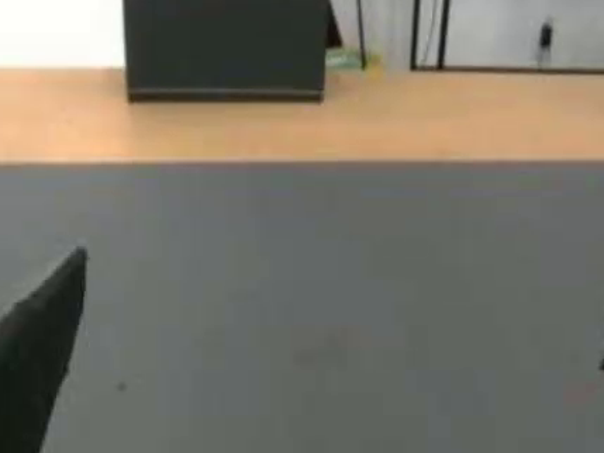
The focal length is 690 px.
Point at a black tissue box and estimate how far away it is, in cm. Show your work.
Position in the image: (210, 33)
Endpoints: (126, 28), (325, 28)
Size in pixels = 325 - 126 = 199 px
True size ~ 20.0 cm
Distance from the camera = focal length * true size / size in pixels = 690 * 20.0 / 199 = 69.3 cm
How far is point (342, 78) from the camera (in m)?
0.81
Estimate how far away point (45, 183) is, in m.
0.53
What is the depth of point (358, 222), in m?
0.50
